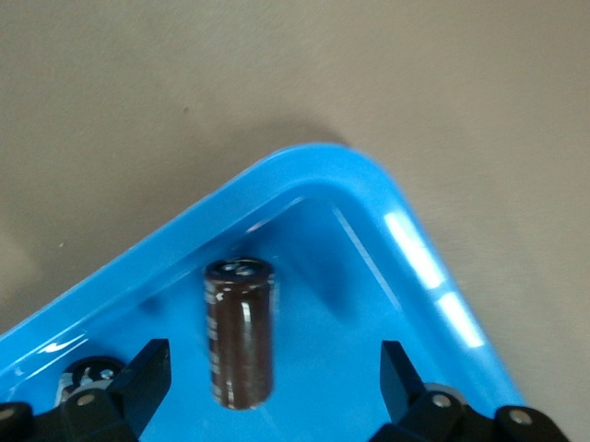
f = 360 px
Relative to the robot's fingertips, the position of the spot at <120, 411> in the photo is lower.
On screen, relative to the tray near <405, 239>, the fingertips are lower.
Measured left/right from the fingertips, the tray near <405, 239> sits 5 cm to the right.
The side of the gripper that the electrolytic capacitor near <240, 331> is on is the left.
